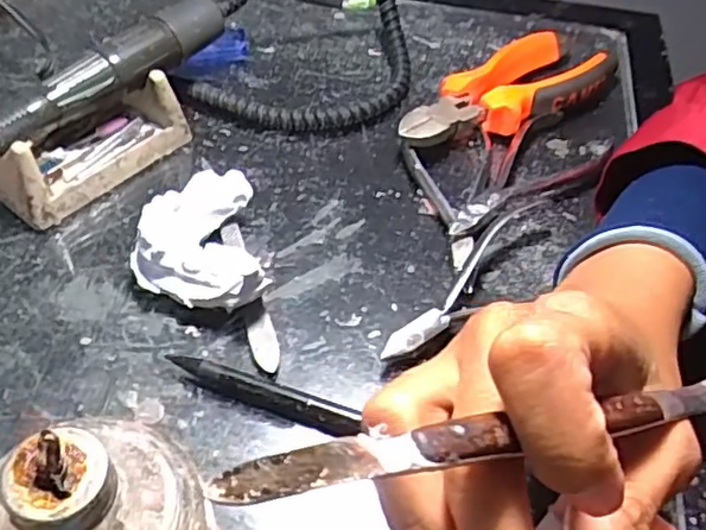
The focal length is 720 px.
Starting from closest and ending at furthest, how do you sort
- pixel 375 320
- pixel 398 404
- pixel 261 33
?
pixel 398 404
pixel 375 320
pixel 261 33

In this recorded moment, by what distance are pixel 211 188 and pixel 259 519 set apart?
161mm

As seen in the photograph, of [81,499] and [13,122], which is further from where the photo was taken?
[13,122]

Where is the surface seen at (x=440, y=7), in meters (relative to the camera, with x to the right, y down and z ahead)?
(0.062, -0.182, 0.513)

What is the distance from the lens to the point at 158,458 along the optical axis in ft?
0.79

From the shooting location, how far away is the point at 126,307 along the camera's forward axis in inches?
13.12

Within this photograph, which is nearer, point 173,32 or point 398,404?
point 398,404

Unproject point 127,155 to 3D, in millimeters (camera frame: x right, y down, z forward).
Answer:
(-119, -58, 381)

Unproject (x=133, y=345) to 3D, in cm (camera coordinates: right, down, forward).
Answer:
(-9.8, 3.6, 32.1)

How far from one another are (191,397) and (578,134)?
0.886 feet

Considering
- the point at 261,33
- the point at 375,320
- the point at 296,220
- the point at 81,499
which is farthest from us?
the point at 261,33

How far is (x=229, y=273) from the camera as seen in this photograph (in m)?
0.32

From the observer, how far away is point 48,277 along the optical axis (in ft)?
1.13

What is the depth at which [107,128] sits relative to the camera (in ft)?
1.29

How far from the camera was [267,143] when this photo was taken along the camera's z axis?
0.41 meters

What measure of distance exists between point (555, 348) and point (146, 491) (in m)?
0.15

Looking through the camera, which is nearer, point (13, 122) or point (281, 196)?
point (13, 122)

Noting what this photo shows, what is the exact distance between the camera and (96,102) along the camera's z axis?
1.208ft

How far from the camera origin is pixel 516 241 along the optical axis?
1.221 feet

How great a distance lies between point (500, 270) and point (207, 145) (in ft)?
0.58

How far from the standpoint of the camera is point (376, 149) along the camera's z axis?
16.19 inches

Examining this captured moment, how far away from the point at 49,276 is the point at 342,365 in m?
0.15

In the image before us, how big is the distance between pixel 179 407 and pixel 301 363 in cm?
5.6
